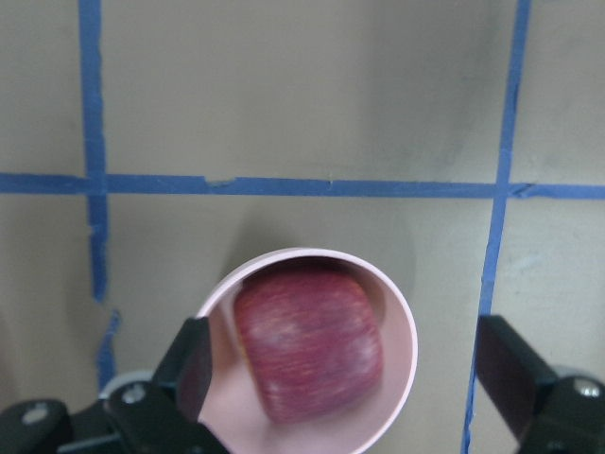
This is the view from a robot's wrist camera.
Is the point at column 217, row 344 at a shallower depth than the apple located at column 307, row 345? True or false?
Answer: False
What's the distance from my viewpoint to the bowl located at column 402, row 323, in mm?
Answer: 230 millimetres
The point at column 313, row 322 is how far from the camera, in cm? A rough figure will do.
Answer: 21 centimetres
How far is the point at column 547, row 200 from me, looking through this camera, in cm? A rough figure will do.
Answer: 30 centimetres
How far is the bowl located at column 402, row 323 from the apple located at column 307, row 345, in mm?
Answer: 56 millimetres
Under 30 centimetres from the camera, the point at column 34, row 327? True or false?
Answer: True
